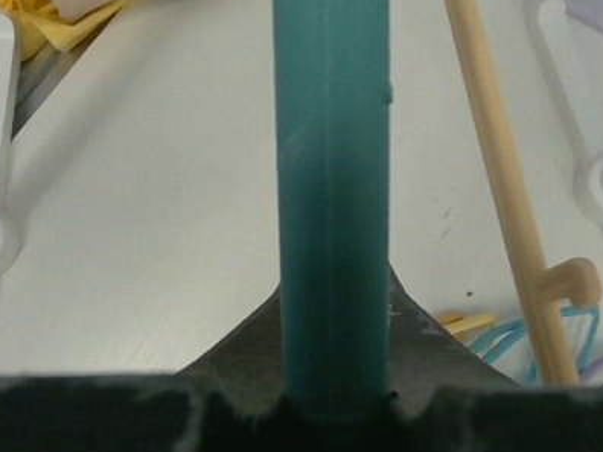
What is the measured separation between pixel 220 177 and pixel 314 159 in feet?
1.536

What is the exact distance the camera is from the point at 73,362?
1.593 ft

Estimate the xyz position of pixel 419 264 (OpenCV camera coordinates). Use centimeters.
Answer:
(9.4, 3.0, 52.0)

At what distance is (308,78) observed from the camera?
0.063 metres

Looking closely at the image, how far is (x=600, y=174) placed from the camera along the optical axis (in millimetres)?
524

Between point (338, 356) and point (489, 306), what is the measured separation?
46.9 cm

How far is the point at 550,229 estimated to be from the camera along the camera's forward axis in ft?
1.753

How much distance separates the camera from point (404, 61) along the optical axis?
56.7 cm

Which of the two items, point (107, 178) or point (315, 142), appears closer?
point (315, 142)

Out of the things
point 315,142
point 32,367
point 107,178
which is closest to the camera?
point 315,142

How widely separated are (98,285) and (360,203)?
0.463 meters

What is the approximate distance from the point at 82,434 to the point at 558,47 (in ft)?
1.971

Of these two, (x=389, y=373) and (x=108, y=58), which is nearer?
(x=389, y=373)

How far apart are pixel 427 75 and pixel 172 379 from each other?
559 mm

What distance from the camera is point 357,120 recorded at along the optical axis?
0.211 ft

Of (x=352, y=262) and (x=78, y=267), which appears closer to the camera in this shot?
(x=352, y=262)

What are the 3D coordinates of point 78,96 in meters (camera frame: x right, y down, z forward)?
(-0.179, -0.105, 0.538)

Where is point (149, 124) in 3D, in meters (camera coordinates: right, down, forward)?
(-0.121, -0.083, 0.536)

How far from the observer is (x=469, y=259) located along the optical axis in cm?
52.3

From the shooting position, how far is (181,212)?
1.703ft

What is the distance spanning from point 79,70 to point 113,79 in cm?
2.8

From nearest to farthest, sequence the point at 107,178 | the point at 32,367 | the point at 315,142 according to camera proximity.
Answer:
the point at 315,142 < the point at 32,367 < the point at 107,178

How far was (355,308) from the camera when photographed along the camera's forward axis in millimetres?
69
